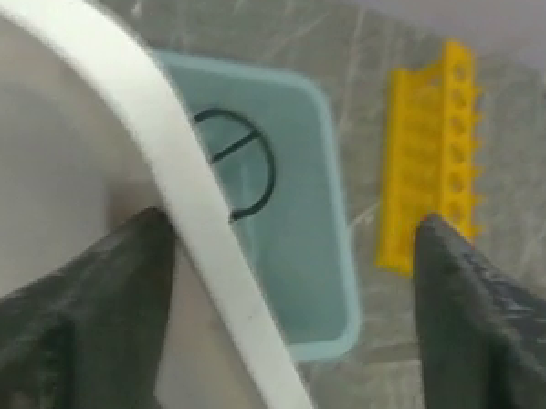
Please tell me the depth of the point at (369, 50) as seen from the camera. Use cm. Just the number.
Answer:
87.4
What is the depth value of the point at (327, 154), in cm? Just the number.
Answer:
60.0
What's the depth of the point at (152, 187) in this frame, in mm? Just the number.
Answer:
141
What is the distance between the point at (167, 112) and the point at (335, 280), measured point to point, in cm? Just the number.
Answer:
45.3
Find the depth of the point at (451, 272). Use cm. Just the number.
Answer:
10.5
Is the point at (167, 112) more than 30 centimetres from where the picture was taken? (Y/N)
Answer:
N
